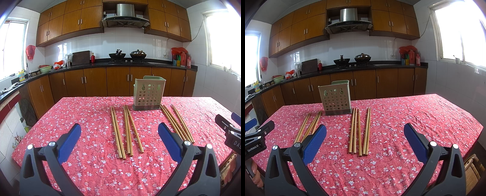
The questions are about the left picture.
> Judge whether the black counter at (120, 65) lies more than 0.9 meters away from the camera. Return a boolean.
true
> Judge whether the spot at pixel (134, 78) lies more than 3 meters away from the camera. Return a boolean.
false
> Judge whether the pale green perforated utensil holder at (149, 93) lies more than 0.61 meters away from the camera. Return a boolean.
false
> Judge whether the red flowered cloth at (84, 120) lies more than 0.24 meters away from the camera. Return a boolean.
true
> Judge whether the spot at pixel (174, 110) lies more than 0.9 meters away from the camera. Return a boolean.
false
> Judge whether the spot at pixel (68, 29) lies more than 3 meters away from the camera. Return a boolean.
false
